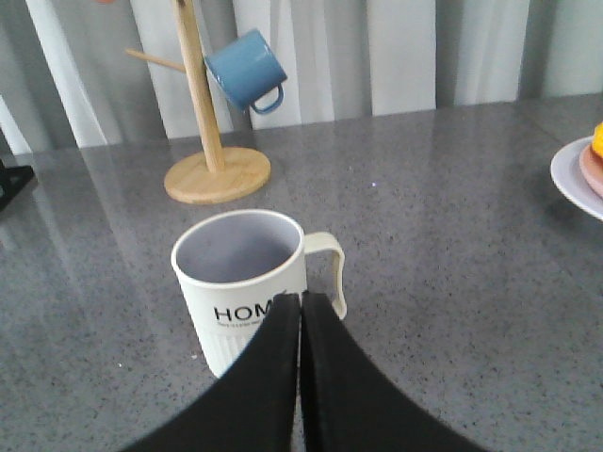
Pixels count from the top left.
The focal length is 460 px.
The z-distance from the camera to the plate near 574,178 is 16.9 in.
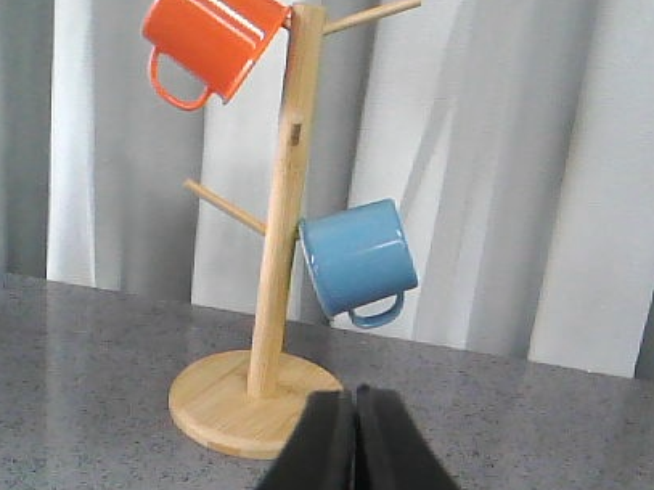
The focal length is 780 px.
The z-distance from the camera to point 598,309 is 26.9 in.
